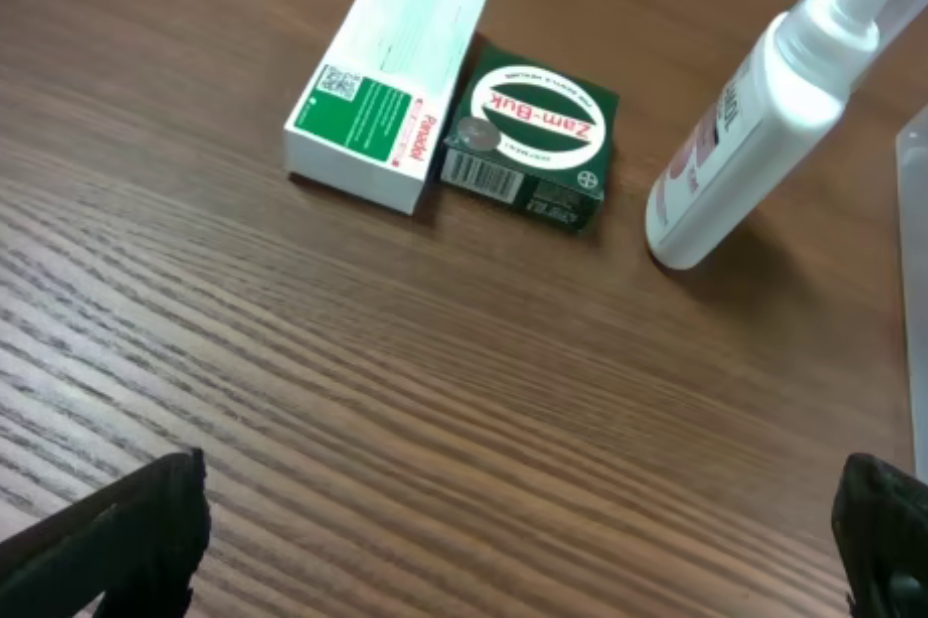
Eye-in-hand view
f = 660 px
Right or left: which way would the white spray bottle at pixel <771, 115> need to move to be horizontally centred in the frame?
left
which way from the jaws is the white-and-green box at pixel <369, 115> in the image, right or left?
left
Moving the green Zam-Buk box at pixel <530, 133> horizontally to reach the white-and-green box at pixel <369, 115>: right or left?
left
